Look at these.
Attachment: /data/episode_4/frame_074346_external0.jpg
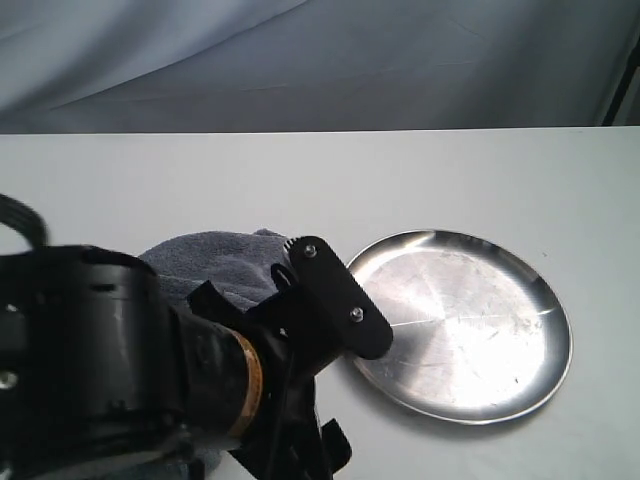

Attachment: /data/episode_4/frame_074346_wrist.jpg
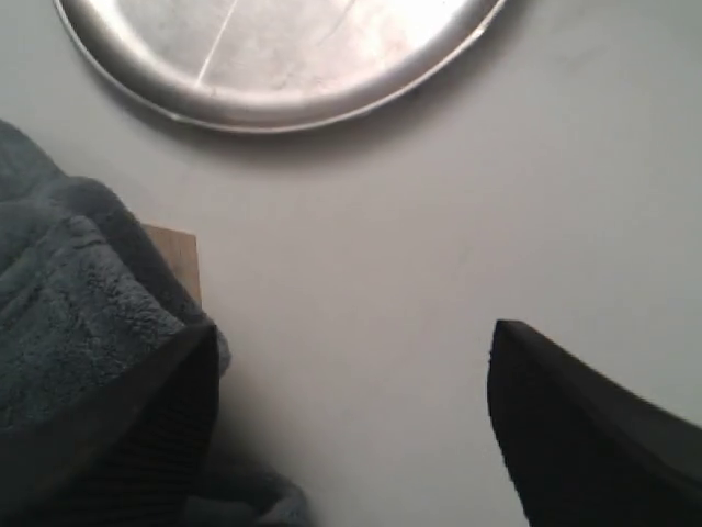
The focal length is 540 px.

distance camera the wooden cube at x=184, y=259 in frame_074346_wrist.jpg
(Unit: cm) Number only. 25.4
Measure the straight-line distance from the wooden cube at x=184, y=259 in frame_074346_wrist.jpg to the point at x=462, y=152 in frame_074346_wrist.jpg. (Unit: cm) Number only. 13.7
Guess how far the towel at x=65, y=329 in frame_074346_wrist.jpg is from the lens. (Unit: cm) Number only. 14.8
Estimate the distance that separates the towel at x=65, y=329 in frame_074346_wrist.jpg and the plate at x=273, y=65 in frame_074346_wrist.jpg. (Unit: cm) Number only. 16.0
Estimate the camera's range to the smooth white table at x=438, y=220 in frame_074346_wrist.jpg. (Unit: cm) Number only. 23.9
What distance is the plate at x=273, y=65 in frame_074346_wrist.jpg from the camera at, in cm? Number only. 25.9
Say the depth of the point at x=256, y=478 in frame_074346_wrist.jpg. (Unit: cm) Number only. 23.6
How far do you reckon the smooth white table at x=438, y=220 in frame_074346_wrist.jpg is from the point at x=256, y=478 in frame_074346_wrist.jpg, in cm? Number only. 13.8
